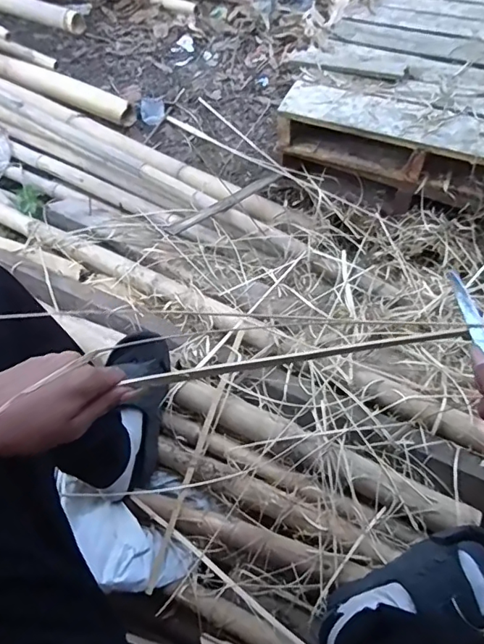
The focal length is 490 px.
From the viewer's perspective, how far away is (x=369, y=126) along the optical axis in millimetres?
1058

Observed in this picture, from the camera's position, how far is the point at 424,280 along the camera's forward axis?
0.964 m

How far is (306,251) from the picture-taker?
1019 mm

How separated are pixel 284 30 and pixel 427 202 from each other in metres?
1.002

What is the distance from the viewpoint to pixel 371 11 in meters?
1.241

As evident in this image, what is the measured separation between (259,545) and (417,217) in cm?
78.3

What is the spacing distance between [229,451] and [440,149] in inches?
28.88

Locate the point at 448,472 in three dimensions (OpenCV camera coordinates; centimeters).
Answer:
(30.4, 22.2, 72.0)

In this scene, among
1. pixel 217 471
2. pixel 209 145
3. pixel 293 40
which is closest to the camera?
pixel 217 471

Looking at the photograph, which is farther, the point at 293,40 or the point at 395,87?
the point at 293,40

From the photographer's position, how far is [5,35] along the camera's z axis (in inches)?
63.06

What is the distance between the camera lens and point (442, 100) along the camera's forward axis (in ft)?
3.481

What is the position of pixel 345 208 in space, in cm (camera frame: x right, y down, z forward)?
(25.6, -28.1, 120.2)

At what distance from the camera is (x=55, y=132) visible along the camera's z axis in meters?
1.374

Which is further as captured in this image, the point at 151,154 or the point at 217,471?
the point at 151,154

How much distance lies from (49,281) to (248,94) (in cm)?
99.6

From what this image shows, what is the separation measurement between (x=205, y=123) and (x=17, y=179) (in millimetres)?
610

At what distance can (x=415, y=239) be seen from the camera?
3.565 ft

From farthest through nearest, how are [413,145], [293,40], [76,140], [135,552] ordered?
1. [293,40]
2. [76,140]
3. [413,145]
4. [135,552]

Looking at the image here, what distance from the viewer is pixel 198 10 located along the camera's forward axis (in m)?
1.788

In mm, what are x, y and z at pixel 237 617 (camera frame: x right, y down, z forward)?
(-7, 426, 702)

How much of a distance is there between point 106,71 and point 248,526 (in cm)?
160.4

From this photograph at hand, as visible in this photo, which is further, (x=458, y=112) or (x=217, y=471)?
(x=458, y=112)
